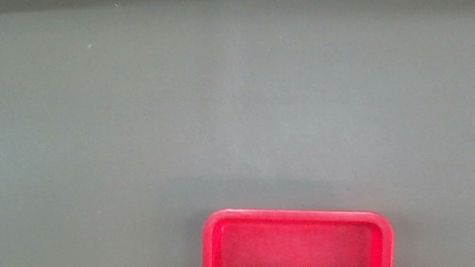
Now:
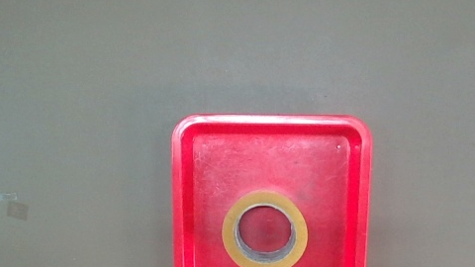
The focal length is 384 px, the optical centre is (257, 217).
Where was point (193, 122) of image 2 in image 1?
[223, 214]
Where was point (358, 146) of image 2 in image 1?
[379, 238]
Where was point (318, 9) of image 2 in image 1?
[341, 110]
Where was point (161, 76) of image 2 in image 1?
[194, 170]
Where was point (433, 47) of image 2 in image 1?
[453, 145]
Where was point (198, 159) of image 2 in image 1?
[227, 247]
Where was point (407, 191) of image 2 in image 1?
out of view
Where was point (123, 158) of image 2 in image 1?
[157, 244]
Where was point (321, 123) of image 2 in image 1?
[343, 217]
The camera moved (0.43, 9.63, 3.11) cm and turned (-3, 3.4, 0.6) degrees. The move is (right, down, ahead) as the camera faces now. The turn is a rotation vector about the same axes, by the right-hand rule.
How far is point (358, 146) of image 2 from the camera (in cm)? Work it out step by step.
In image 1: (379, 238)
Lens distortion: small
Corrected for the turn = (379, 238) rotated by (3, -3.4, -0.6) degrees = (354, 217)
Disparity in y = 217 - 146 = 71 px
Pixels from centre = 217 - 217 = 0 px
Depth = (focal length * move down - pixels from centre * move ahead) / disparity = (384 * 9.63 - 0 * 3.11) / 71 = (3697.92 - 0) / 71 = 3697.92 / 71 = 52.1 cm
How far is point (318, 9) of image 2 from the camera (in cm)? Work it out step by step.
In image 1: (341, 110)
Lens distortion: small
Corrected for the turn = (341, 110) rotated by (3, -3.4, -0.6) degrees = (317, 89)
Disparity in y = 89 - 9 = 80 px
Pixels from centre = 89 - 217 = -128 px
Depth = (focal length * move down - pixels from centre * move ahead) / disparity = (384 * 9.63 - (-128) * 3.11) / 80 = (3697.92 - (-398.08)) / 80 = 4096 / 80 = 51.2 cm
